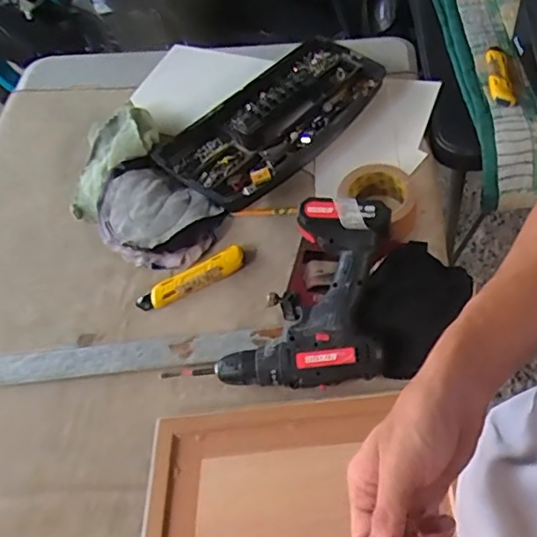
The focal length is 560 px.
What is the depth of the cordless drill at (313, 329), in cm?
64.3
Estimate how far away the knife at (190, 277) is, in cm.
73.1
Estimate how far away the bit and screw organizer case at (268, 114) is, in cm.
85.9
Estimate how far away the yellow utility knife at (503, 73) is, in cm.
88.5
